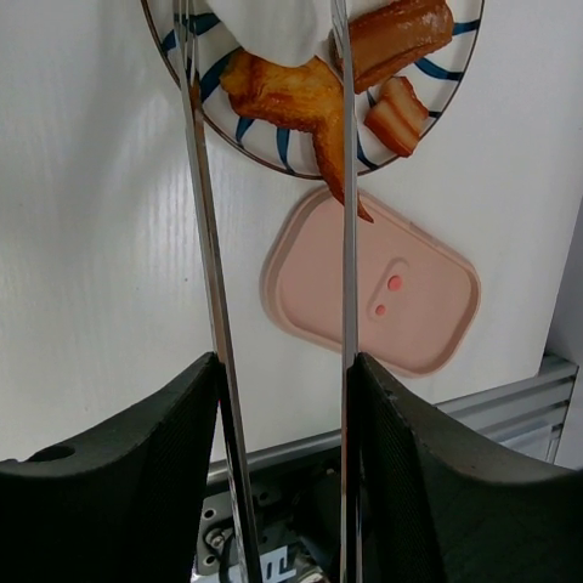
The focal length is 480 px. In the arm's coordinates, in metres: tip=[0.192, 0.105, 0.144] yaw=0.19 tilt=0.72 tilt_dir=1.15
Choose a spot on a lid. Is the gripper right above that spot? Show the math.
Lid: pixel (419, 290)
Spot straight below the gripper: (177, 266)
Error right in the image ~ 0.176 m
Error up in the image ~ -0.037 m
Image right, in the arm's axes = (cos(yaw), sin(yaw)) = (cos(0.19), sin(0.19)) = (0.982, 0.189)
Image up, in the arm's axes = (-sin(yaw), cos(yaw)) = (-0.189, 0.982)
Move = error right * image right + error up * image up = 0.176 * (0.982, 0.189) + (-0.037) * (-0.189, 0.982) = (0.180, -0.003) m
New position = tip + move = (0.192, 0.105) + (0.180, -0.003) = (0.372, 0.102) m
Length of the move = sqrt(0.180**2 + (-0.003)**2) = 0.180 m
Lined up (within 0.02 m)? 0.180 >= 0.02, so no
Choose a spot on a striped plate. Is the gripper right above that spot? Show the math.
Striped plate: pixel (284, 151)
Spot straight below the gripper: (177, 266)
Error right in the image ~ 0.060 m
Error up in the image ~ 0.061 m
Image right, in the arm's axes = (cos(yaw), sin(yaw)) = (cos(0.19), sin(0.19)) = (0.982, 0.189)
Image up, in the arm's axes = (-sin(yaw), cos(yaw)) = (-0.189, 0.982)
Move = error right * image right + error up * image up = 0.060 * (0.982, 0.189) + 0.061 * (-0.189, 0.982) = (0.047, 0.071) m
New position = tip + move = (0.192, 0.105) + (0.047, 0.071) = (0.239, 0.176) m
Length of the move = sqrt(0.047**2 + 0.071**2) = 0.085 m
Lined up (within 0.02 m)? 0.085 >= 0.02, so no
